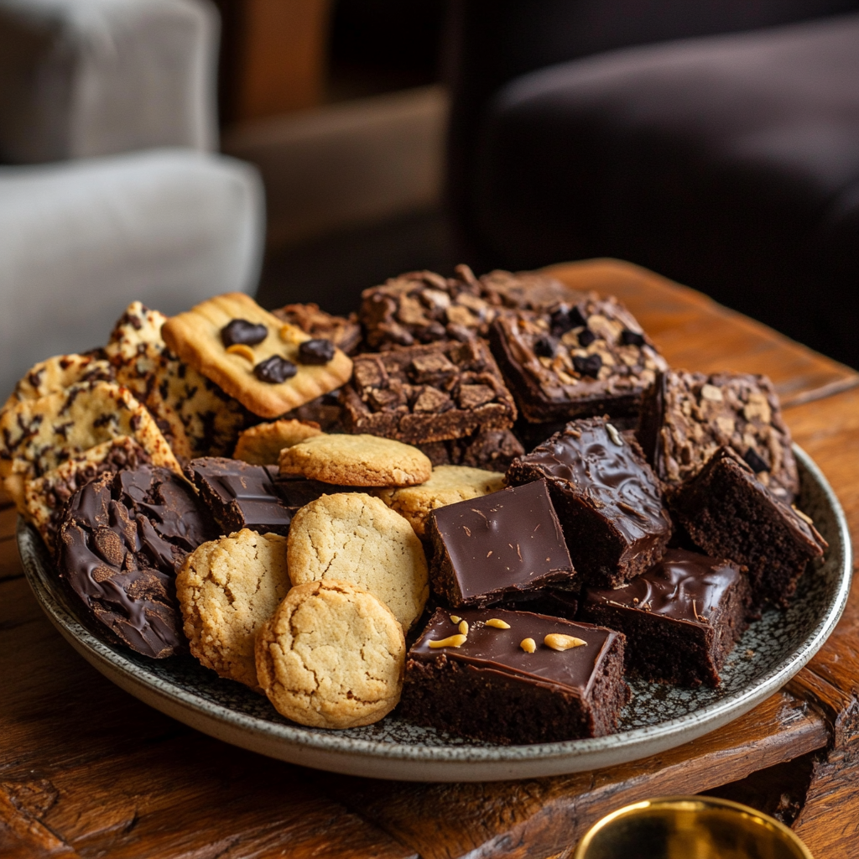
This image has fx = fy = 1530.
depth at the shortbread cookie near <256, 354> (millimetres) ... 605
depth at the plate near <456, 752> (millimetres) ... 443
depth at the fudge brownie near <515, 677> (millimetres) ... 464
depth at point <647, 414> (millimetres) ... 593
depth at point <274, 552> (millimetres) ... 509
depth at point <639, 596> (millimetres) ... 509
